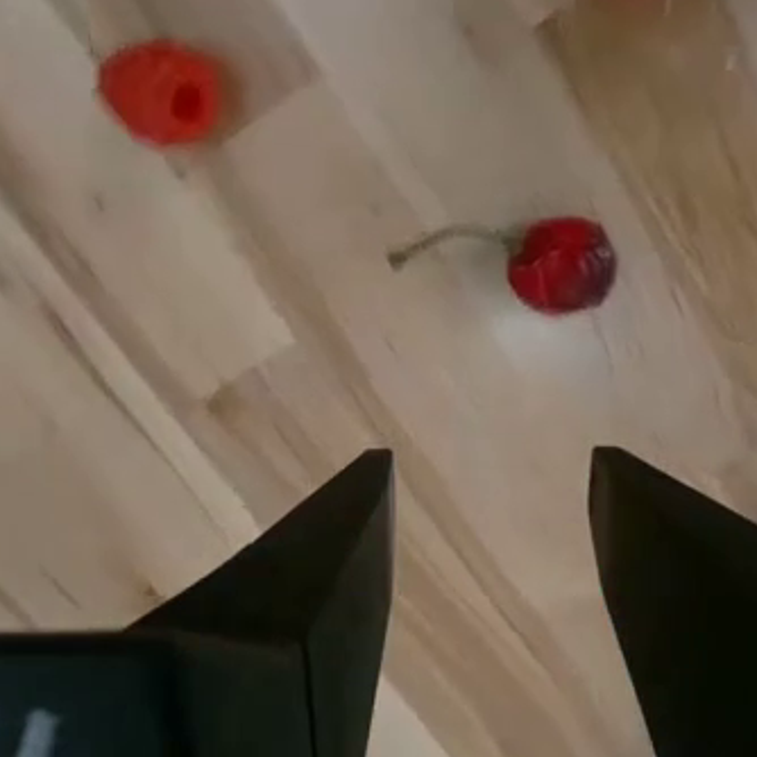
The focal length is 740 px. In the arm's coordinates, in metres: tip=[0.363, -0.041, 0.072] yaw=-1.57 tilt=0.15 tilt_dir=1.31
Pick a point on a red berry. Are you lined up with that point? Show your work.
Red berry: at (157, 75)
Where the gripper would land: (522, 325)
Error right in the image ≈ -0.078 m
Error up in the image ≈ 0.059 m
Image right, in the arm's axes = (cos(yaw), sin(yaw)) = (cos(-1.57), sin(-1.57)) = (0.001, -1.000)
Image up, in the arm's axes = (-sin(yaw), cos(yaw)) = (1.000, 0.001)
Move = error right × image right + error up × image up = -0.078 × (0.001, -1.000) + 0.059 × (1.000, 0.001) = (0.059, 0.078) m
New position = tip + move = (0.363, -0.041) + (0.059, 0.078) = (0.422, 0.037) m
Length of the move = √(0.059² + 0.078²) = 0.098 m
Lined up (within 0.02 m)? 0.098 ≥ 0.02, so no
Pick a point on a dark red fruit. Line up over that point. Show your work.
Dark red fruit: at (560, 250)
Where the gripper would land: (522, 325)
Error right in the image ≈ 0.008 m
Error up in the image ≈ 0.022 m
Image right, in the arm's axes = (cos(yaw), sin(yaw)) = (cos(-1.57), sin(-1.57)) = (0.001, -1.000)
Image up, in the arm's axes = (-sin(yaw), cos(yaw)) = (1.000, 0.001)
Move = error right × image right + error up × image up = 0.008 × (0.001, -1.000) + 0.022 × (1.000, 0.001) = (0.022, -0.008) m
New position = tip + move = (0.363, -0.041) + (0.022, -0.008) = (0.385, -0.049) m
Length of the move = √(0.022² + (-0.008)²) = 0.023 m
Lined up before the move (within 0.02 m)? 0.023 ≥ 0.02, so no
